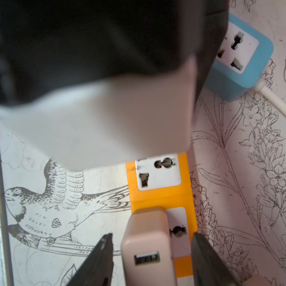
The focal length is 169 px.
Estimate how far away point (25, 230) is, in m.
0.154
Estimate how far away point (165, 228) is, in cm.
8.8
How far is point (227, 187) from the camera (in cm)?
16.5
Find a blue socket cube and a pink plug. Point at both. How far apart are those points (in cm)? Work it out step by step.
Blue socket cube: at (239, 56), depth ~ 14.4 cm
Pink plug: at (145, 247), depth ~ 8.1 cm
Difference across the image ~ 14.0 cm
Depth difference = 14.4 - 8.1 = 6.3 cm
Total distance = sqrt(difference across the image**2 + depth difference**2) = sqrt(14.0**2 + 6.3**2) = 15.4 cm
